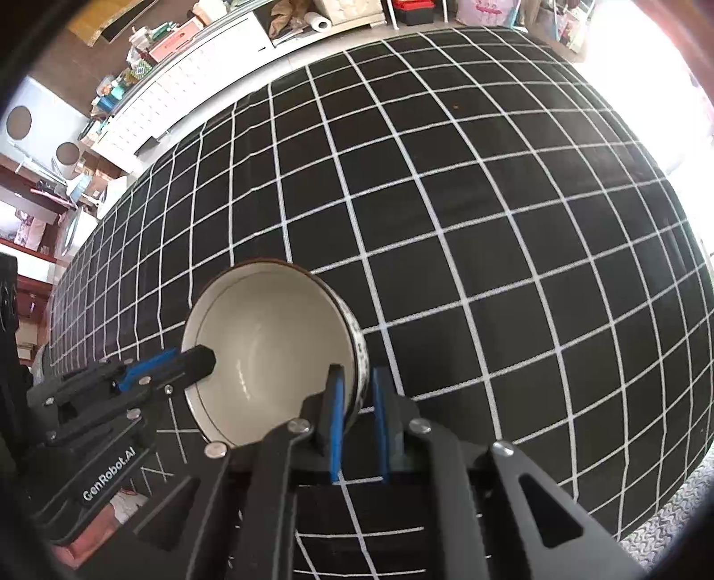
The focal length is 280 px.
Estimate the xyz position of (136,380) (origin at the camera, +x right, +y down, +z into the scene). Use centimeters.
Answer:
(-9.9, 3.5, 8.8)

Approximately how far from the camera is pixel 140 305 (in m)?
0.233

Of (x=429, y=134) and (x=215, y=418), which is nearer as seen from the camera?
(x=215, y=418)

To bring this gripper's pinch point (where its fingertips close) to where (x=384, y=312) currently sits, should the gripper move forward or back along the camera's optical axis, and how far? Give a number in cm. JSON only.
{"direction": "forward", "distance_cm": 4.0}

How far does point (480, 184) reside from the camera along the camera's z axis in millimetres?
169

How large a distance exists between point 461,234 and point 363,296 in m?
0.076

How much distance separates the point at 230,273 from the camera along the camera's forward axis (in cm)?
13.4

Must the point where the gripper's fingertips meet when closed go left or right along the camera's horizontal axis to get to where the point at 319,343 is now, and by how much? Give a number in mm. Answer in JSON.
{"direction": "left", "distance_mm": 20}

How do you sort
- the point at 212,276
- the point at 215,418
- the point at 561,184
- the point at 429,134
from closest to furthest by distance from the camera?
the point at 215,418, the point at 561,184, the point at 429,134, the point at 212,276

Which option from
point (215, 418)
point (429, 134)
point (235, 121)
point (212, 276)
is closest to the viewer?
point (215, 418)

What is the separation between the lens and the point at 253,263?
0.435 ft

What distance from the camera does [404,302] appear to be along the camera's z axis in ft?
0.550

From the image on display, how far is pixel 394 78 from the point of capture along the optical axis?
0.208 m

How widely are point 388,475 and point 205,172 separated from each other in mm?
316

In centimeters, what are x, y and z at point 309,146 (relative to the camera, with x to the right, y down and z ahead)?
(-4.3, -13.8, 21.1)

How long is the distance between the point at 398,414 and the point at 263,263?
9.6 cm

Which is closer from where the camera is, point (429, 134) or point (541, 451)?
point (541, 451)

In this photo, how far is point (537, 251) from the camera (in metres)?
0.152

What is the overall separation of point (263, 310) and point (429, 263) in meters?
0.104

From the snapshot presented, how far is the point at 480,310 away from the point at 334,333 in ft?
0.302

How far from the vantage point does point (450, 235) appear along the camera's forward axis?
0.168 m

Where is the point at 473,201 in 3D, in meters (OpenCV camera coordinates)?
(0.080, -0.070, 0.168)

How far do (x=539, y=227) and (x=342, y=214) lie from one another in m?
0.143

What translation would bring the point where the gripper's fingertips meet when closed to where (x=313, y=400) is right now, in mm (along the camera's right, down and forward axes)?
(-17, -2, -38)

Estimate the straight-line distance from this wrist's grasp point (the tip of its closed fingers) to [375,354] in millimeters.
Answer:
39

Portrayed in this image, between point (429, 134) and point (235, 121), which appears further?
point (235, 121)

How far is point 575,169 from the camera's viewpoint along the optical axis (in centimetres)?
15.2
